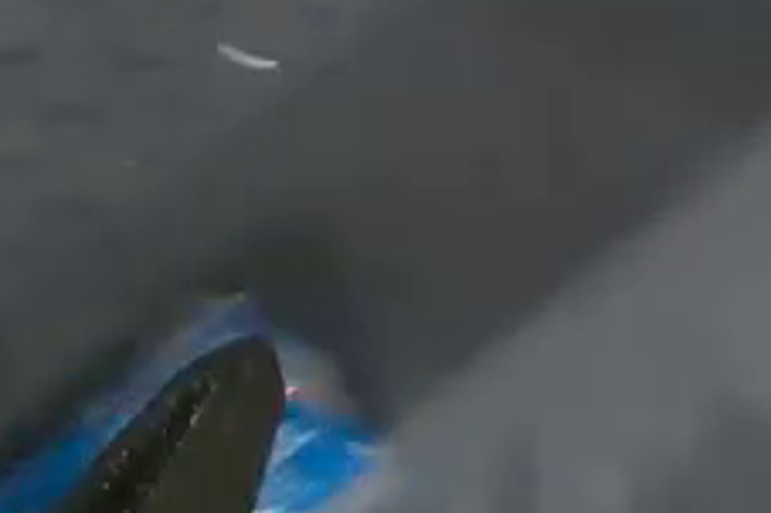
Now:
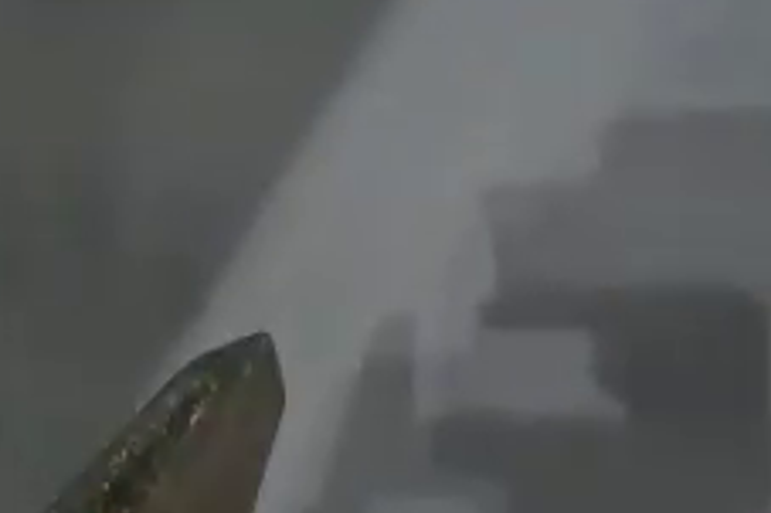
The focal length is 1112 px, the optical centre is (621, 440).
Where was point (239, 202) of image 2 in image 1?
[681, 187]
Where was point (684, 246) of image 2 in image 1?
out of view
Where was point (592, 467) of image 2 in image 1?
out of view
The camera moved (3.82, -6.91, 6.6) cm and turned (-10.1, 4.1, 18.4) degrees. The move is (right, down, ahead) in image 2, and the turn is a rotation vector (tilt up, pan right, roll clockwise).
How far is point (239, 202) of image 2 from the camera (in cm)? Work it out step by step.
In image 1: (681, 187)
Lens distortion: small
Without the rotation = (681, 187) rotated by (10.1, -4.1, -18.4) degrees = (483, -21)
Disparity in x = 483 − 239 = 244 px
Pixels from centre = 483 − 621 = -138 px
Depth = (focal length × move right − pixels from centre × move ahead) / disparity = (1112 × 3.82 − (-138) × 6.6) / 244 = (4247.84 − (-910.8)) / 244 = 5158.64 / 244 = 21.1 cm
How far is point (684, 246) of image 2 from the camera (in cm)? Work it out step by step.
In image 1: out of view, so can't triangulate
Depth by eye ≈ 17.7 cm
